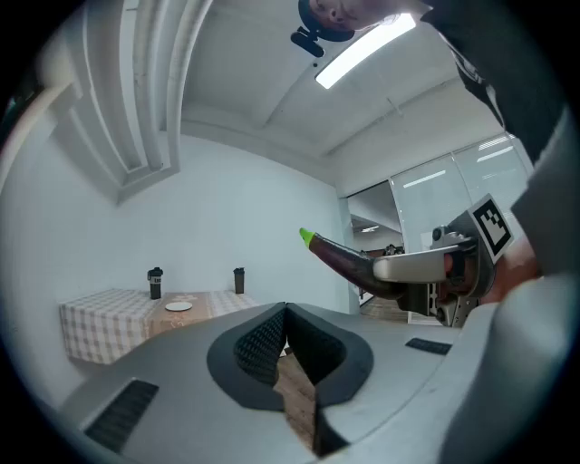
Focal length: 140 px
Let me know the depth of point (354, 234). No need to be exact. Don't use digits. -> nine feet
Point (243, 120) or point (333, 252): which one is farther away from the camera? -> point (243, 120)
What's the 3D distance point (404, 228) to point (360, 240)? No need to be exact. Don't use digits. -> three feet
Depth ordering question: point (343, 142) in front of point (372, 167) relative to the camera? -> no
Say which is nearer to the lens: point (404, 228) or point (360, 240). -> point (404, 228)
